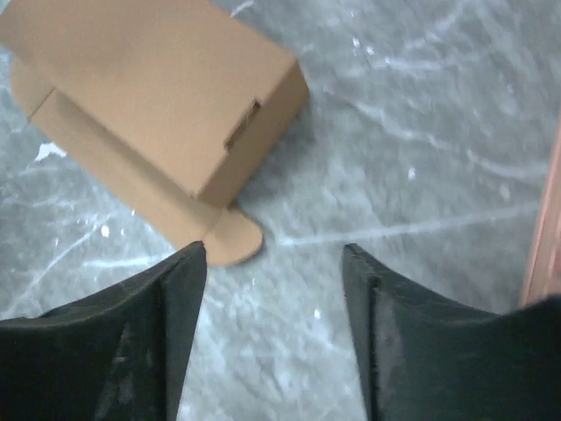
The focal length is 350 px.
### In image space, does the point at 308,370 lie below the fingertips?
Yes.

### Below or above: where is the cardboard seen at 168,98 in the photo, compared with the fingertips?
The cardboard seen at 168,98 appears above the fingertips in the photo.

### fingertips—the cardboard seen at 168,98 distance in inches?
About 4.2 inches straight-line.

